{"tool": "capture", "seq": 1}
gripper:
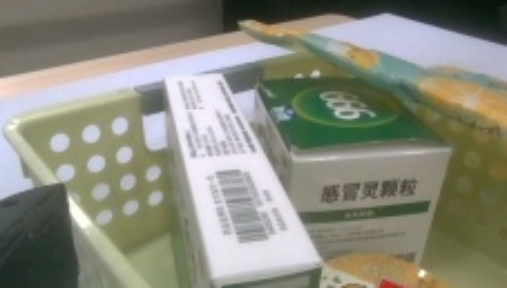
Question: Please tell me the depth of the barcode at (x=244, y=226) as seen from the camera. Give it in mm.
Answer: 133

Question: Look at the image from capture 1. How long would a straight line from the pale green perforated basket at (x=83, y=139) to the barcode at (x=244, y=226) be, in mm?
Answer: 126

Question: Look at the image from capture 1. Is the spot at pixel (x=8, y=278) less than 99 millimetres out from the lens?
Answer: Yes.

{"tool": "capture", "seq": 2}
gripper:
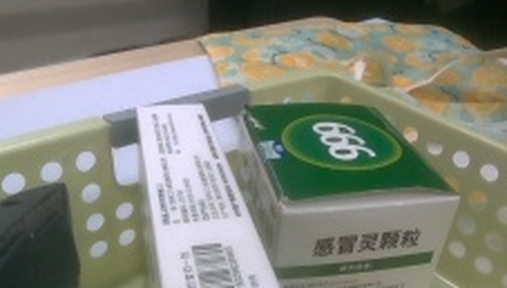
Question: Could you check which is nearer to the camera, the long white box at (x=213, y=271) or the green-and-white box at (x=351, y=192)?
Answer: long white box

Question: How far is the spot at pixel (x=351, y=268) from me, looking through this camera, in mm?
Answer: 200

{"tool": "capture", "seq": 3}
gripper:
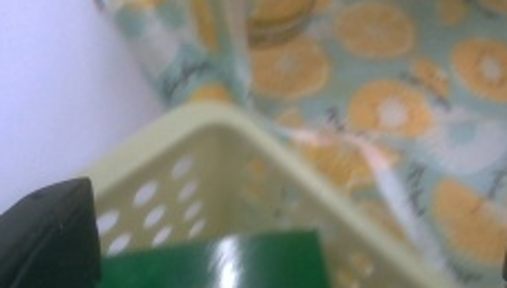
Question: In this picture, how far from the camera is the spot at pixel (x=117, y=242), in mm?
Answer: 158

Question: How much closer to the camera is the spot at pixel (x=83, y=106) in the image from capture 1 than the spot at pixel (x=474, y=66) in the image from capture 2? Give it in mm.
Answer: 327

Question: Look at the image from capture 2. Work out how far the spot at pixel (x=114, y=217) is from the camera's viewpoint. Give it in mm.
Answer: 228

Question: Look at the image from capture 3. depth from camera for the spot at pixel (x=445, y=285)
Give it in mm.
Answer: 128

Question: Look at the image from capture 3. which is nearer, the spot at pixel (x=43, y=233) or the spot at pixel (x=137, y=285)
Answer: spot at pixel (x=43, y=233)

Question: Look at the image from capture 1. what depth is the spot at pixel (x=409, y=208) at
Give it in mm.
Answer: 231

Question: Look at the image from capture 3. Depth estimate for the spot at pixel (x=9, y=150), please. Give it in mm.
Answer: 243

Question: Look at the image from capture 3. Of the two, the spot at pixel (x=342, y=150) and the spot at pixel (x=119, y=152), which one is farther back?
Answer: spot at pixel (x=342, y=150)

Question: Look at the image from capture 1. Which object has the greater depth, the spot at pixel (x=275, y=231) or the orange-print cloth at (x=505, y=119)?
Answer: orange-print cloth at (x=505, y=119)

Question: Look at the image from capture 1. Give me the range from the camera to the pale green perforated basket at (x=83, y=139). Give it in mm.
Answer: 229

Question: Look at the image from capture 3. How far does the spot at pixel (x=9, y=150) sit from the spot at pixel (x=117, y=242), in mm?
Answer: 119

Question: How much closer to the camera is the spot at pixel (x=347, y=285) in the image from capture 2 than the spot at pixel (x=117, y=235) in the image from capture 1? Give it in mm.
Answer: 53

